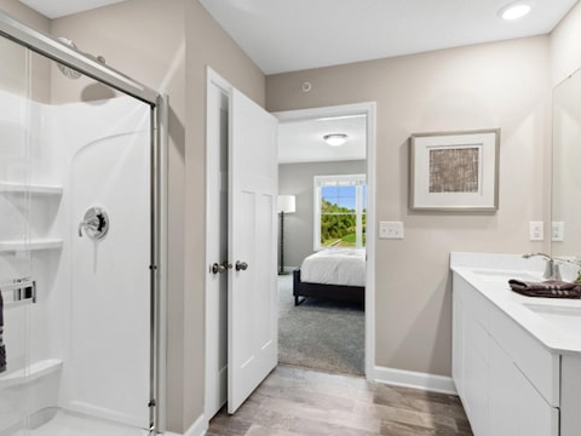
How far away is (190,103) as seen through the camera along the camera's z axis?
1.80 metres

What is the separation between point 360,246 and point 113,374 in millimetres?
5903

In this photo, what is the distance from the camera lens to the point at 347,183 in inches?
289

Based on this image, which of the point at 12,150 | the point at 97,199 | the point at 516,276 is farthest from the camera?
the point at 516,276

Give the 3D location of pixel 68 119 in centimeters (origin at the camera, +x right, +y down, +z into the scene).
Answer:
(-126, -56, 186)

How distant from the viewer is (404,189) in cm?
256

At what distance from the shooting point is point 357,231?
287 inches

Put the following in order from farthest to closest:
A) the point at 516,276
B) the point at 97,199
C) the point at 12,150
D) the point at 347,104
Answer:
the point at 347,104 → the point at 516,276 → the point at 97,199 → the point at 12,150

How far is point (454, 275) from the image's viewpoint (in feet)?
7.81

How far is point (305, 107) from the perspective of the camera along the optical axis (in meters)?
2.78

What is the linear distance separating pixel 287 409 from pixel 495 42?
2.84m

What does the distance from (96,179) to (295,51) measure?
5.34 feet

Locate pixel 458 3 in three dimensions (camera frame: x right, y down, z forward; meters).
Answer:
(0.94, -1.21, 1.92)

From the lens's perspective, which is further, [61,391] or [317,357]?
[317,357]

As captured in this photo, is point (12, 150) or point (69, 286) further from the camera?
point (69, 286)

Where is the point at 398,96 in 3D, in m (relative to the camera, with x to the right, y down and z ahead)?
(0.81, -0.92, 2.56)

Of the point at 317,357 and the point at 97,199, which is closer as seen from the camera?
the point at 97,199

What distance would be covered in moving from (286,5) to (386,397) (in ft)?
8.52

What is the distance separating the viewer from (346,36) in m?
2.27

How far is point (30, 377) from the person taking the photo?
1721 millimetres

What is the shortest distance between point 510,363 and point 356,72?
2.19m

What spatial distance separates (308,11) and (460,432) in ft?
8.59

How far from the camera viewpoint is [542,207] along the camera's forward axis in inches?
91.1
